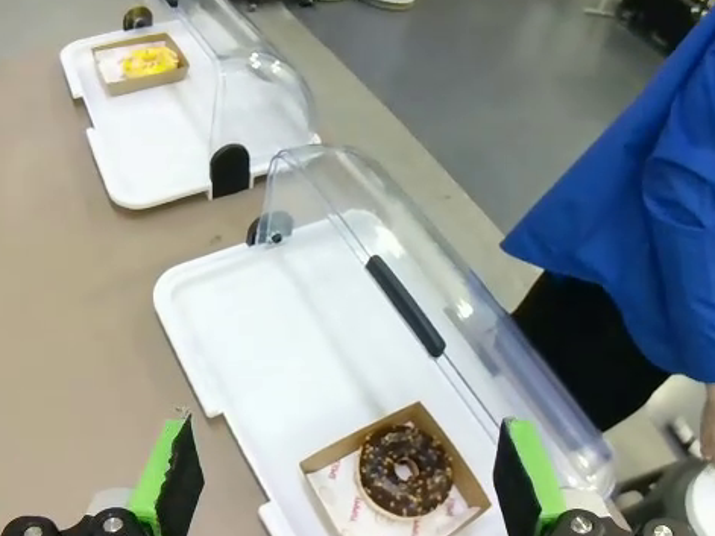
Between the opened lid located at (x=412, y=271) and the spot at pixel (x=389, y=72), the one that comes first in depth is the opened lid located at (x=412, y=271).
Between the spot at pixel (x=471, y=430) and the spot at pixel (x=345, y=90), the one that comes first in depth is the spot at pixel (x=471, y=430).
Between the chocolate donut located at (x=404, y=468) and the spot at pixel (x=75, y=258), the one that comes first in depth is the chocolate donut located at (x=404, y=468).
Between the spot at pixel (x=31, y=357) and the spot at pixel (x=59, y=239), the one that comes first in depth is the spot at pixel (x=31, y=357).
Relative to the camera, the spot at pixel (x=392, y=163) sits at a depth of 222.3 cm.
The direct distance between the chocolate donut located at (x=404, y=468) and the opened lid located at (x=412, y=271) works out to 19.4 cm.
The segment joining the spot at pixel (x=392, y=163) and the spot at pixel (x=75, y=258) has a length of 174.5 cm.
Taking depth into account, the spot at pixel (x=471, y=430) and the spot at pixel (x=59, y=239) are 53.1 cm apart.
